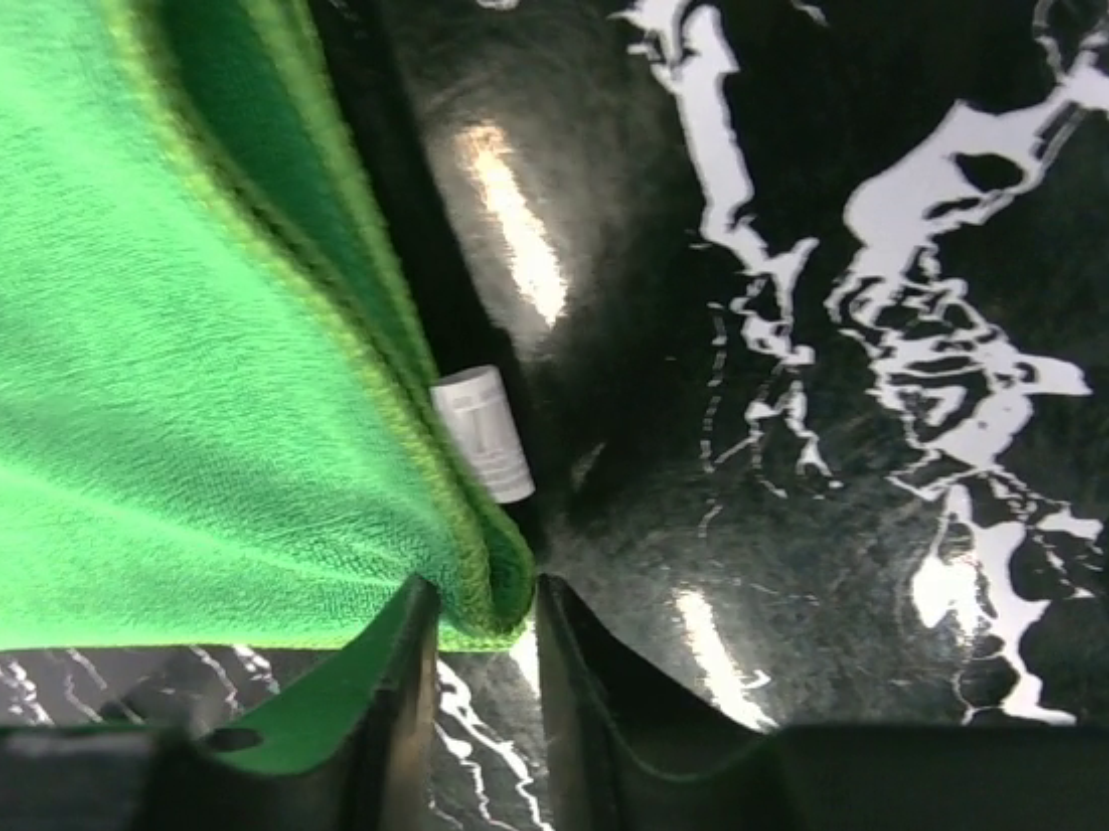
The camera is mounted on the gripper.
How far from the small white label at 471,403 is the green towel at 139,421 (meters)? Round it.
0.06m

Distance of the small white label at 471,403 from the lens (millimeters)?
132mm

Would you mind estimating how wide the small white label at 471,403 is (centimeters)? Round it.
1cm

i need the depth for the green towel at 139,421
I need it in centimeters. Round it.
15cm

